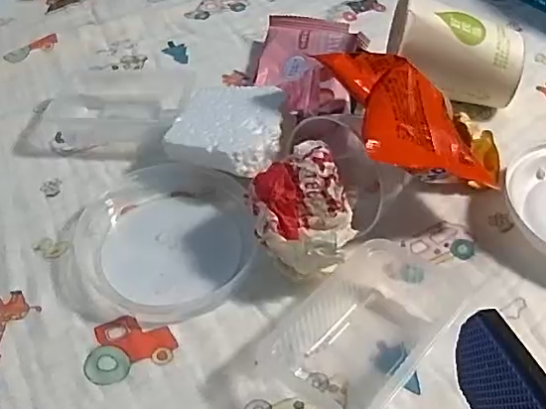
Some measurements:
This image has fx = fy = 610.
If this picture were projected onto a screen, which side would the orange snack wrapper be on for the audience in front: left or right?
Right
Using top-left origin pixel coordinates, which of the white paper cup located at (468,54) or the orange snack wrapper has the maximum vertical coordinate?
The orange snack wrapper
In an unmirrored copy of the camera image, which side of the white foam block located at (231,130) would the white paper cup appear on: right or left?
Right
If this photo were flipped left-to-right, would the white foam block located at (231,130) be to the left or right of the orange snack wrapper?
Right
